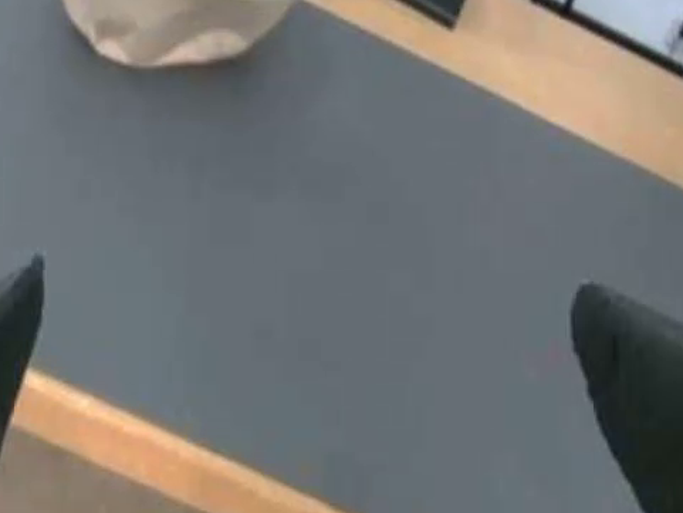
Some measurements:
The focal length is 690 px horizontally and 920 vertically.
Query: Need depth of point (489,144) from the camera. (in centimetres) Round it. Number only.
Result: 54
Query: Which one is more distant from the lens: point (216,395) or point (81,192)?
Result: point (81,192)
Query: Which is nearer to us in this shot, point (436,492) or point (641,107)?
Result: point (436,492)
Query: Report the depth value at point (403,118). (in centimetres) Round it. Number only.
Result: 51
